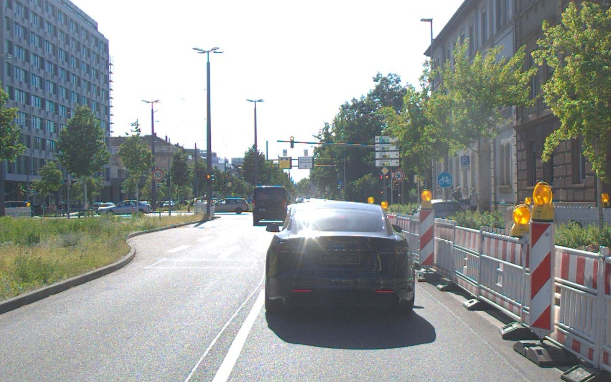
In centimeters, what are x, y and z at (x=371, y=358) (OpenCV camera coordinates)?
(64, 155, 730)

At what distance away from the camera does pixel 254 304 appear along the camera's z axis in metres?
10.8

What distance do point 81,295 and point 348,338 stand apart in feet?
16.9

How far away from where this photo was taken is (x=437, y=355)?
7.26 metres

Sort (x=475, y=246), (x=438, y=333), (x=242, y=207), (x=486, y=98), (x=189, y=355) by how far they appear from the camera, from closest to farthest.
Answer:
(x=189, y=355), (x=438, y=333), (x=475, y=246), (x=486, y=98), (x=242, y=207)

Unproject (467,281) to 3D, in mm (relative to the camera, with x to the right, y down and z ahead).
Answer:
(2551, 1369, 11729)

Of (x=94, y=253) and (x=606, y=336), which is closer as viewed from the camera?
(x=606, y=336)

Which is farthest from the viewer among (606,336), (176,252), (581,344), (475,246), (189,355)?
(176,252)

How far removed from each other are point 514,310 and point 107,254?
1089 cm

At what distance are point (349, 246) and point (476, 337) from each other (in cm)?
180

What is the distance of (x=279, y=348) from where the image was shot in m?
7.64

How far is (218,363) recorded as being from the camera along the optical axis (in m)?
6.99

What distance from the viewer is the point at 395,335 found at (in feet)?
27.5

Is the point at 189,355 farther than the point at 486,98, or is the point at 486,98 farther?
the point at 486,98

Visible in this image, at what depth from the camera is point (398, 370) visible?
6727mm

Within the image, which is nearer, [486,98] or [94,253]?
[94,253]

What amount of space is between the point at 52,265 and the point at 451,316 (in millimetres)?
7709

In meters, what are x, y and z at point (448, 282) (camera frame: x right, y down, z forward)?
(2.43, 1.49, 12.71)

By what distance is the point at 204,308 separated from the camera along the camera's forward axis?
403 inches

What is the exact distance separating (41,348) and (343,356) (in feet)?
10.0

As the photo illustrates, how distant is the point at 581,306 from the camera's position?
7.00 metres

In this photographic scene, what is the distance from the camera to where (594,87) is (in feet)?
47.0

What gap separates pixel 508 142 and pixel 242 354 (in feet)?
104
